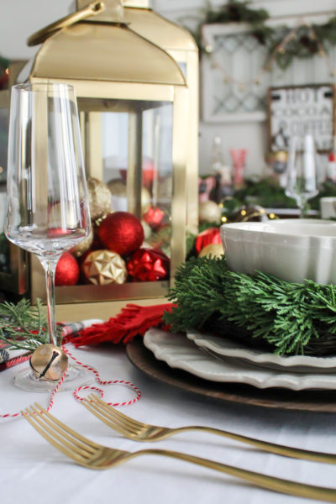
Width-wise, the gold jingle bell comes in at 0.031 metres.
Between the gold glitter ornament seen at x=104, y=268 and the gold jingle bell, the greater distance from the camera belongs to the gold glitter ornament.
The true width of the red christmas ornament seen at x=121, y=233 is 0.050 metres.
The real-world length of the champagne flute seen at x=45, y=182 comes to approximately 0.257 metres.
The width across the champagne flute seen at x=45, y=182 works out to 0.064 metres.
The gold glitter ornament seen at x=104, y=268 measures 0.051 metres across.
